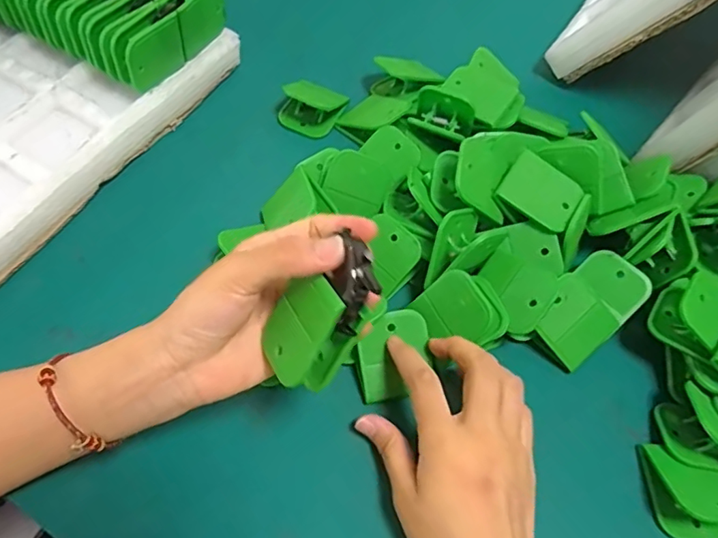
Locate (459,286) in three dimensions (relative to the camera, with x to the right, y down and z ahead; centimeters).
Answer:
(6.3, 1.2, 35.0)

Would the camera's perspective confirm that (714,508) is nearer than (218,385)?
No

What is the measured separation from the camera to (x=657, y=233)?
0.391 metres

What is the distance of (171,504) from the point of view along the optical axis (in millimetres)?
309

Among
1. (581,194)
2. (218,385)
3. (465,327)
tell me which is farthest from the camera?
(581,194)

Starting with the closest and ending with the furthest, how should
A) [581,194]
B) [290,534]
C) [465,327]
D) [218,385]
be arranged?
1. [218,385]
2. [290,534]
3. [465,327]
4. [581,194]

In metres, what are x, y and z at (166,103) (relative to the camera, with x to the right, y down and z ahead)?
(-0.155, -0.132, 0.433)

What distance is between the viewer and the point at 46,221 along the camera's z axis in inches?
14.62

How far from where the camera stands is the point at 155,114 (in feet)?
1.395

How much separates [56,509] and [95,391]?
0.295ft

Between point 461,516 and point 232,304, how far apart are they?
156mm

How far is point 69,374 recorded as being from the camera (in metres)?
0.267

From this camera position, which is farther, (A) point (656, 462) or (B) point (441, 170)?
(B) point (441, 170)

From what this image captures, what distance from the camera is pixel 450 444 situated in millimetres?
289

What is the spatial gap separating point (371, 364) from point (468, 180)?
139 mm

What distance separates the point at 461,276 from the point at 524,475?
12.2cm

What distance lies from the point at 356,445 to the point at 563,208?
216mm

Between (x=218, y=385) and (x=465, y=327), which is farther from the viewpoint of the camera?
(x=465, y=327)

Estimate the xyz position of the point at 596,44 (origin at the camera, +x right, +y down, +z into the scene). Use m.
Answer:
(0.200, -0.190, 0.494)

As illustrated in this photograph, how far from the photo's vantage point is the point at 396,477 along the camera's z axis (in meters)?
0.305

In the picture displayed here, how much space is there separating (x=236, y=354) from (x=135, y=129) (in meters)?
0.232

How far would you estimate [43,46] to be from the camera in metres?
0.457

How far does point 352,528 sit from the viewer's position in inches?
12.30
